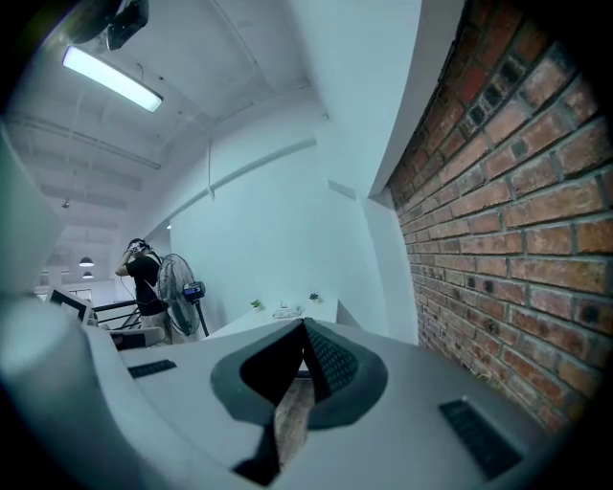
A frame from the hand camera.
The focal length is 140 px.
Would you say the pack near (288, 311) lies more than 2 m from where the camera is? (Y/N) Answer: N
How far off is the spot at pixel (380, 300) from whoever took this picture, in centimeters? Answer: ~95.6 cm
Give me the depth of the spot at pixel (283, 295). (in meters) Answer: ~1.149 m
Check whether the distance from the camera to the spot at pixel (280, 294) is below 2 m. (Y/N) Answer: Y
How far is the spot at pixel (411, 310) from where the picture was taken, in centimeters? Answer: ~76.1 cm
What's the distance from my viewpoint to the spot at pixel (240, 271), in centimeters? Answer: ~125.7 cm
